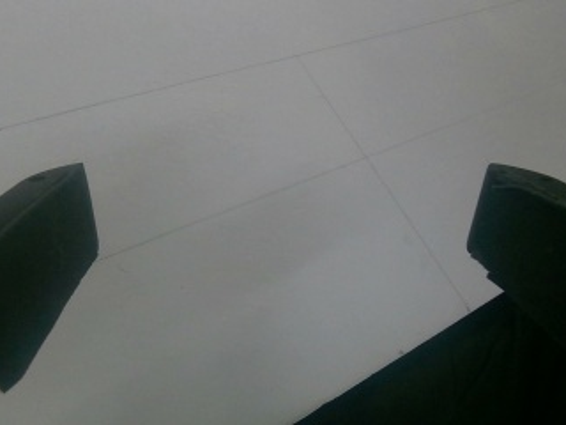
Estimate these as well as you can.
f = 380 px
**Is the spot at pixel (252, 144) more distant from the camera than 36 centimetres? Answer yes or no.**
No.

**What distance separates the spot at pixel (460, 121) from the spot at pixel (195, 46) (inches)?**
7.7

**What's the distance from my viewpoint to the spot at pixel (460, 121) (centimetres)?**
28.4

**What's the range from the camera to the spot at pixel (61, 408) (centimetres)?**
14.9

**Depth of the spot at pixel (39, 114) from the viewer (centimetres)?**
20.5

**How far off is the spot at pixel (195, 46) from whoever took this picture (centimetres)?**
25.6

